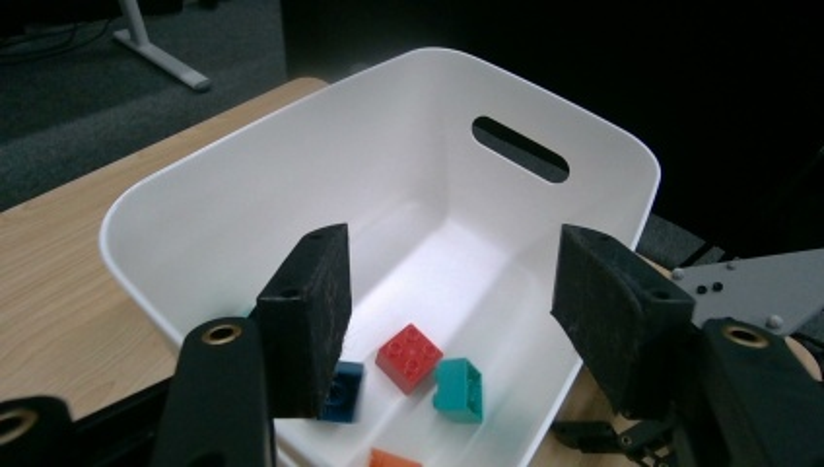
What's the minimum gripper opening that fits around the red studded block at (409,357)? (Unit: centimetres)

approximately 3.3 cm

Which is closer to where the photo was taken from, the white bin or the red studded block at (409,357)?

the white bin

How wide is the teal block at (459,388) from the gripper's point of view? (Unit: centimetres)

approximately 2.8 cm

How far from the white bin at (195,209) is the red studded block at (409,357)? (Unit: centimetres)

approximately 15.2 cm

